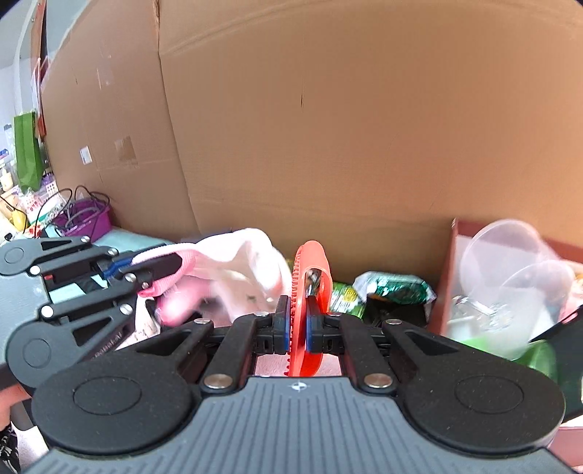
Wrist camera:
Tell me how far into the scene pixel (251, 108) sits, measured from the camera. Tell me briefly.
The estimated depth of pixel (251, 108) from the camera is 29.6 cm.
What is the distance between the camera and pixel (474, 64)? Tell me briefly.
Pixel (474, 64) lies at roughly 17.1 cm from the camera.
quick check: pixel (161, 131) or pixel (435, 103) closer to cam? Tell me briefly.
Of pixel (435, 103) and pixel (161, 131), the one nearer the lens is pixel (435, 103).
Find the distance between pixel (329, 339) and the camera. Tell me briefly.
Pixel (329, 339) sits 9.5 cm from the camera.
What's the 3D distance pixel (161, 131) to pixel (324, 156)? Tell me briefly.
Between pixel (161, 131) and pixel (324, 156), the distance is 27.6 cm.
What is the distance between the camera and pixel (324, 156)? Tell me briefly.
From where the picture was taken, pixel (324, 156) is about 29.4 cm away.
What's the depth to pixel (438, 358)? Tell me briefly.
The camera is separated from pixel (438, 358) by 6.1 cm.
